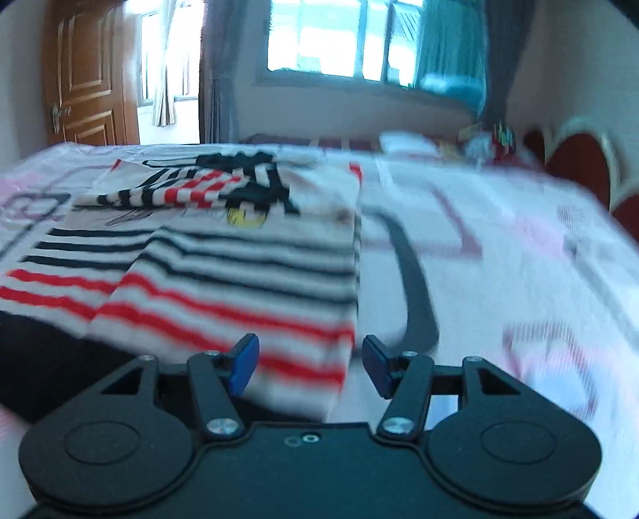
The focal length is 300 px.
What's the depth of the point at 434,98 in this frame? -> 170.3 centimeters
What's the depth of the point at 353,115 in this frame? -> 182.3 centimeters
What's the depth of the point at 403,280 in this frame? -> 29.3 centimeters
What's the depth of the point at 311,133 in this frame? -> 190.0 centimeters
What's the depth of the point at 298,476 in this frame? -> 4.6 centimeters
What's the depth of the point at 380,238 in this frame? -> 34.8 centimeters
